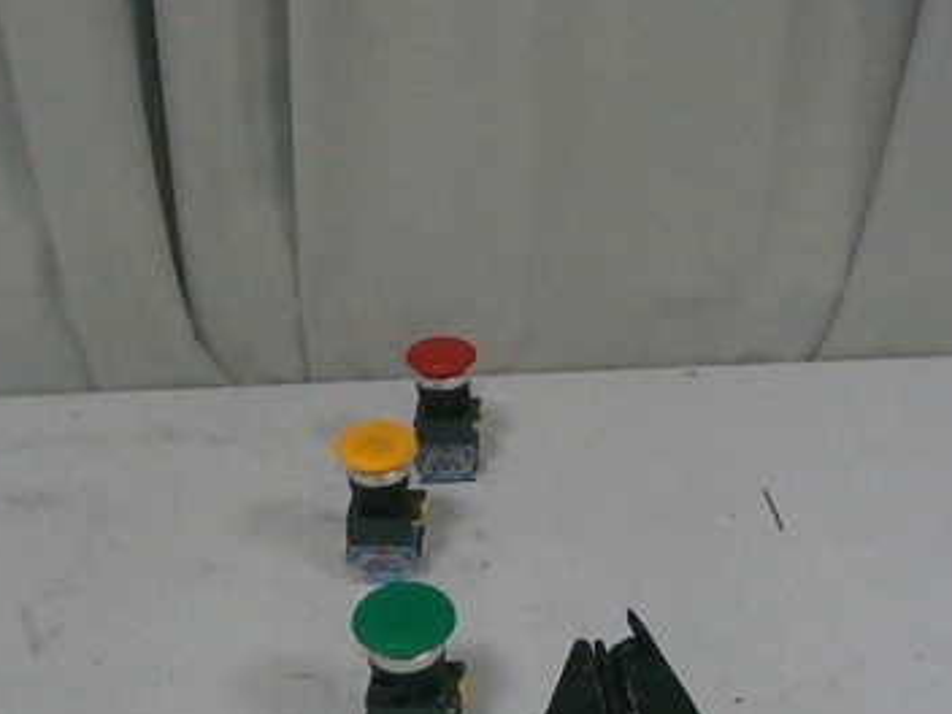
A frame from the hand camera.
The green button seen at <407, 620> measures 37 mm across.
distance from the yellow button seen at <377, 447> to the green button seen at <407, 620> is roughly 127 mm
